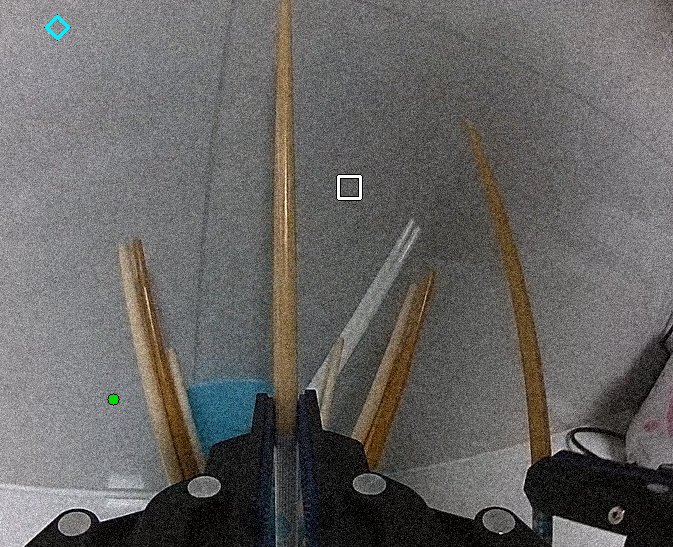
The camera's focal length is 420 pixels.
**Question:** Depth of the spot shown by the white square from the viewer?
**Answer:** 8.5 inches

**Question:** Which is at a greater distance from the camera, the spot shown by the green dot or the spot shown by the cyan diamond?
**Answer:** the spot shown by the green dot

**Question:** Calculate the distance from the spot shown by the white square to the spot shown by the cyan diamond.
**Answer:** 6.6 inches

